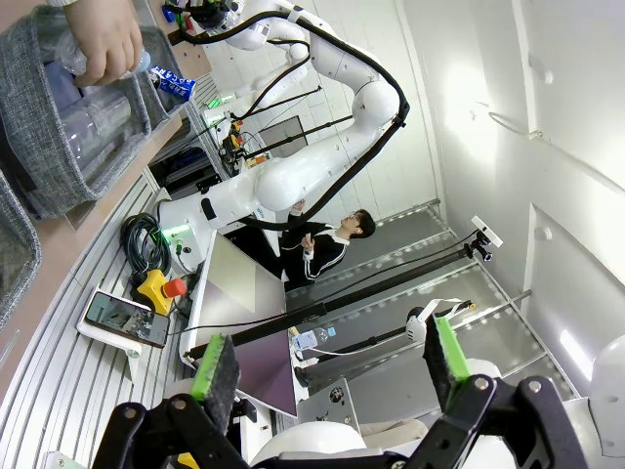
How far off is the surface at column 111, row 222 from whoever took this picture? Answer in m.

0.681 m

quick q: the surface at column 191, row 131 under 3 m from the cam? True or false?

true

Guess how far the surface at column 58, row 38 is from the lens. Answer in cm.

30.5 cm

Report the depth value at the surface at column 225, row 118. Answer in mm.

1837 mm

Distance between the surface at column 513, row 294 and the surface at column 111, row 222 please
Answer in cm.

315.7 cm

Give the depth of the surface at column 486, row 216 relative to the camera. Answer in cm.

292.7 cm

